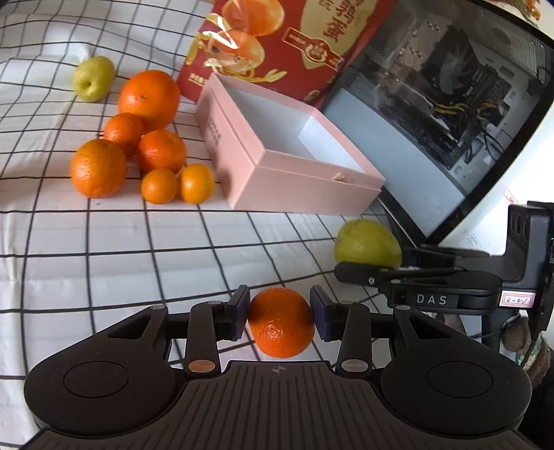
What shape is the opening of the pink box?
Rectangular
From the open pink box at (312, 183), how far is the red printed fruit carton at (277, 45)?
23.6 centimetres
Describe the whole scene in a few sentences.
A black gripper holds a small orange fruit above a white table with a dark grid pattern. More orange fruits and a yellow-green one sit at the upper left, near an open pink box and a red carton printed with fruit. On the right, another black gripper is next to a yellow-green fruit.
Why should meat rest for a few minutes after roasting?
Resting helps the meat keep more of its juices when it is sliced.
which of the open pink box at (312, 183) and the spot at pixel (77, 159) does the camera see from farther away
the open pink box at (312, 183)
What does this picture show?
It shows black robot grippers over a grid-patterned table with small citrus-like fruits, an open pink box and a red printed carton.
